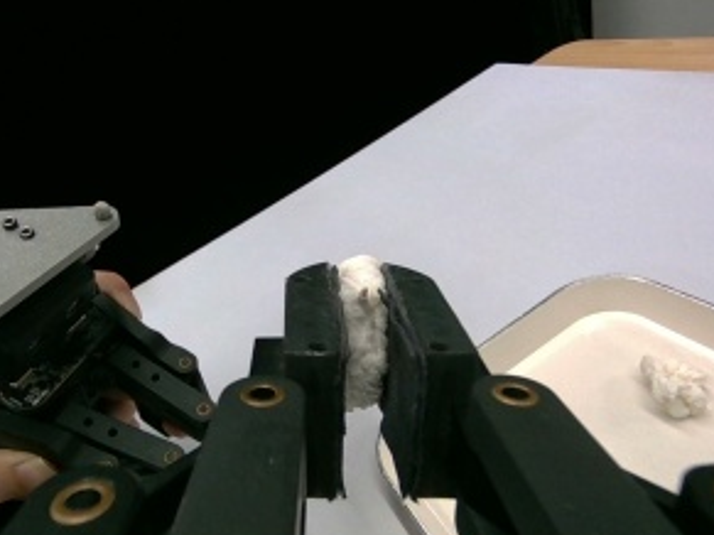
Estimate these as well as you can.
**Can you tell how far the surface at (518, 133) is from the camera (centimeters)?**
about 45.7 cm

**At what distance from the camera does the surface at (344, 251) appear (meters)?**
about 0.415 m

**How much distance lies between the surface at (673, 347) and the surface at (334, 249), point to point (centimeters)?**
about 24.3 cm

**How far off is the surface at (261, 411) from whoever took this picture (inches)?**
about 2.5 in

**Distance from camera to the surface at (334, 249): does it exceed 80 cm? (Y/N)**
N

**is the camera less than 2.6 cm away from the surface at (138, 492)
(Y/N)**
N

